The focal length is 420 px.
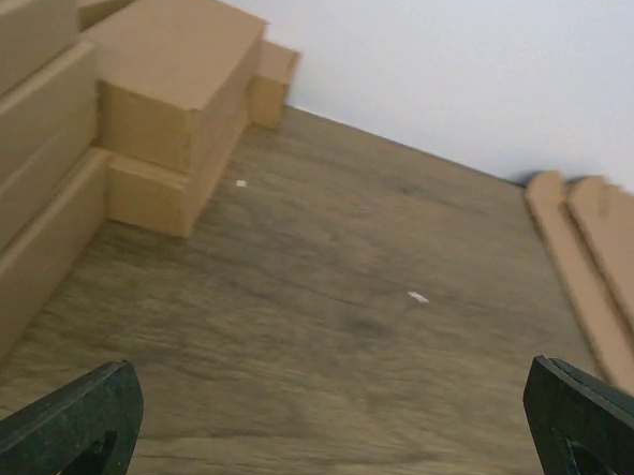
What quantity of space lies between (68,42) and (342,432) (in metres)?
0.253

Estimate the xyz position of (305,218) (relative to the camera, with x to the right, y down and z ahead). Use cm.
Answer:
(-1.0, -1.7, 37.1)

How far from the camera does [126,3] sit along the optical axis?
33.1cm

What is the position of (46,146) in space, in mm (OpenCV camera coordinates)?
(-128, -43, 201)

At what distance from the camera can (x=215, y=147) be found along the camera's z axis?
326 mm

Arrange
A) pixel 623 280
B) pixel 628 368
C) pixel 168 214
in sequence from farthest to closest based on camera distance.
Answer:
pixel 623 280 → pixel 628 368 → pixel 168 214

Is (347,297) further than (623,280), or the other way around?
(623,280)

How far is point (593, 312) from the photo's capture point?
400mm

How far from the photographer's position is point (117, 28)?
0.946 feet

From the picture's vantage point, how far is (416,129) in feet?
1.766

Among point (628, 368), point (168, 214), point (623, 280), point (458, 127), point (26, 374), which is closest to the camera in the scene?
point (26, 374)

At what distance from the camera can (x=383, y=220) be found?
1.330ft

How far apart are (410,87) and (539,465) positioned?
1.326 feet

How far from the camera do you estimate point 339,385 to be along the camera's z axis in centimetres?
27.2

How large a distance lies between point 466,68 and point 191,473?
1.554 feet

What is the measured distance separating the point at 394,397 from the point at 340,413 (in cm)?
4.1

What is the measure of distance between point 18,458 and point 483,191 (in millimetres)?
515

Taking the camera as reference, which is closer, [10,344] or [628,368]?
[10,344]

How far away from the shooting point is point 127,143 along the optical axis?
26.7cm

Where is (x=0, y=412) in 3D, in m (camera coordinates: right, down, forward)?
(-0.154, 0.085, 0.208)

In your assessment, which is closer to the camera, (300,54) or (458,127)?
(300,54)

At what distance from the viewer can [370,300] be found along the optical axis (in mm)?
330
